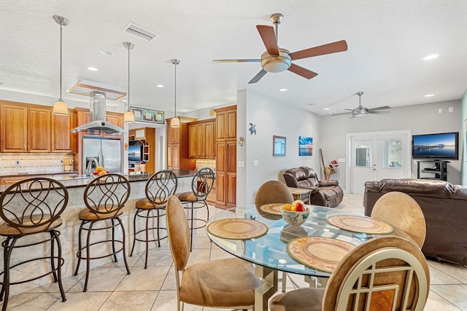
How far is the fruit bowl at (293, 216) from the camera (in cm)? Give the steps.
Endpoints: (280, 212), (310, 213)
Physical size: about 21.7 cm
Apparent size = sqrt((310 - 280)^2 + (213 - 212)^2) = 30 px
Focal length: about 220 px
Depth = focal length * physical size / apparent size = 220 * 21.7 / 30 = 159.1 cm
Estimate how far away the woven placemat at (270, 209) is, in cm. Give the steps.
Endpoints: (260, 206), (280, 209)
Physical size: about 21.6 cm
Apparent size = sqrt((280 - 260)^2 + (209 - 206)^2) = 20 px
Depth = focal length * physical size / apparent size = 220 * 21.6 / 20 = 237.6 cm
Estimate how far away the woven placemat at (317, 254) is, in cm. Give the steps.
Endpoints: (287, 244), (342, 258)
Physical size: about 33.3 cm
Apparent size = sqrt((342 - 287)^2 + (258 - 244)^2) = 57 px
Depth = focal length * physical size / apparent size = 220 * 33.3 / 57 = 128.5 cm
